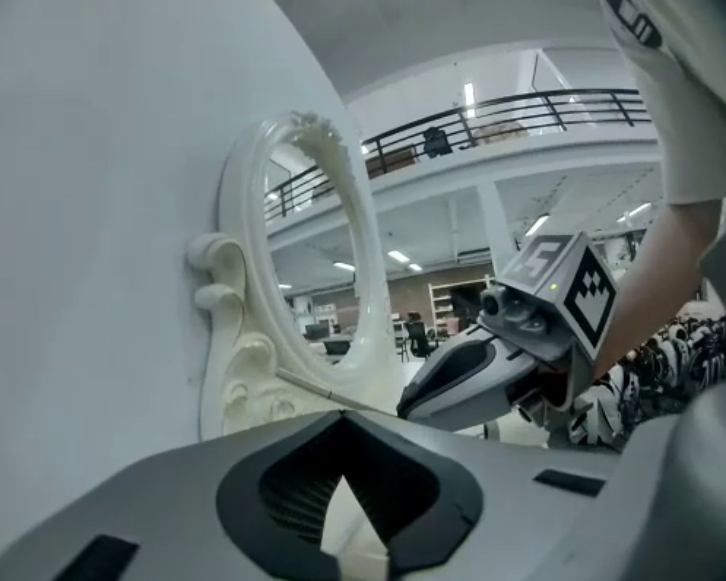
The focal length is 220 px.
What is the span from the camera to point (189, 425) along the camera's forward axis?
18.1cm

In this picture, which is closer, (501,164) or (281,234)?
(501,164)

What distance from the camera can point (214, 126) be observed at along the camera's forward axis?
274 mm

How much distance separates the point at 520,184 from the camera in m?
2.642

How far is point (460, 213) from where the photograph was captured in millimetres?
3541

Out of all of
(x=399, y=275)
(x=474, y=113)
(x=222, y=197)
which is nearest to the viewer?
(x=222, y=197)

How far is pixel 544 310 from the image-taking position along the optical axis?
136mm

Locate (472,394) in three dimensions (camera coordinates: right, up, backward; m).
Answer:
(0.073, -0.068, -0.131)

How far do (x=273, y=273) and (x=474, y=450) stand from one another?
294 mm

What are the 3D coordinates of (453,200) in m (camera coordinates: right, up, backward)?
(1.318, 1.303, -3.012)

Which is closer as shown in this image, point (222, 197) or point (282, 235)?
point (222, 197)

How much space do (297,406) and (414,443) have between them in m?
0.284

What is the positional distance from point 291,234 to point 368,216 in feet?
10.597

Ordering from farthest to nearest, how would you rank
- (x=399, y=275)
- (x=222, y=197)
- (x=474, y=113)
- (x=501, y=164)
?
(x=399, y=275) > (x=474, y=113) > (x=501, y=164) > (x=222, y=197)

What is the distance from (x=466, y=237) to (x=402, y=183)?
2577 mm

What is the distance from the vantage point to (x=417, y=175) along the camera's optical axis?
2782mm

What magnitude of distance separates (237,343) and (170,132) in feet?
1.018

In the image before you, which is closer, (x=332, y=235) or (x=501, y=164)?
(x=501, y=164)

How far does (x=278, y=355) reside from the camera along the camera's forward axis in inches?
11.19

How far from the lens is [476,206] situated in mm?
3294

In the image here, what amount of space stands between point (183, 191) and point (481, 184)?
3.066m

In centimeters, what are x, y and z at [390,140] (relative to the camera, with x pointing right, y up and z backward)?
(49.3, 249.1, -331.6)

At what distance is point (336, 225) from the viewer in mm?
3331
